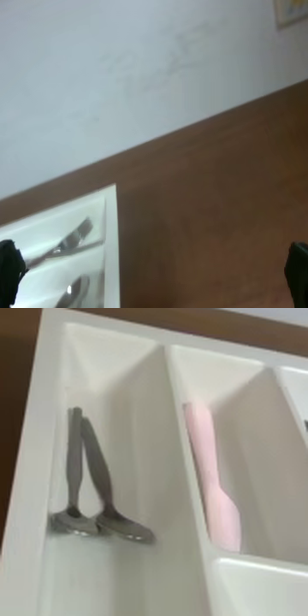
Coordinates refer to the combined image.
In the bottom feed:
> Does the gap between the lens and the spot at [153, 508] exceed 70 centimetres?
no
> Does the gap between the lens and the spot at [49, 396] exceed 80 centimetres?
no
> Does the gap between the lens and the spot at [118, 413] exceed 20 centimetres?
yes
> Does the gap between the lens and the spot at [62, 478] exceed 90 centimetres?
no
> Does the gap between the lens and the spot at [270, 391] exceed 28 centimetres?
yes
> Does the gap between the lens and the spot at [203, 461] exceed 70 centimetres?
no
